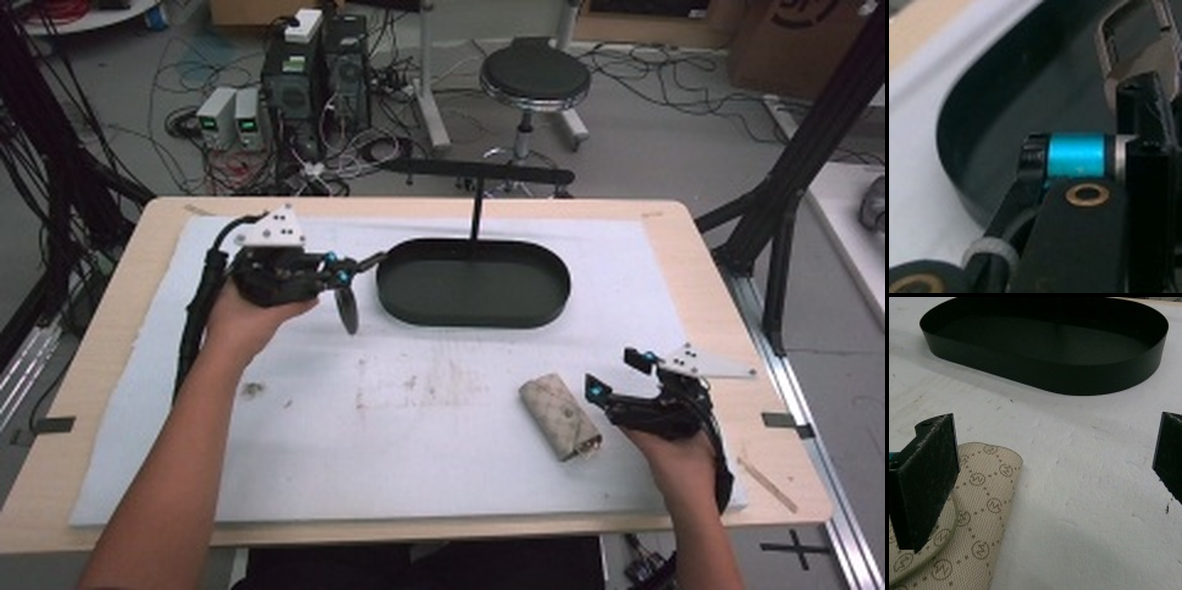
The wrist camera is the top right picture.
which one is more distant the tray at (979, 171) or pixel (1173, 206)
The tray at (979, 171) is deeper.
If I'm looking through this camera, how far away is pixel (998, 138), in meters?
About 0.326 m from the camera.
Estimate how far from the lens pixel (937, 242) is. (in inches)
The depth is 11.3 in.
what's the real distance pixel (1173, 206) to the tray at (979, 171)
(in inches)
It's about 9.2 in.
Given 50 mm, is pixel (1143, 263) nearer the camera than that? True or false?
false
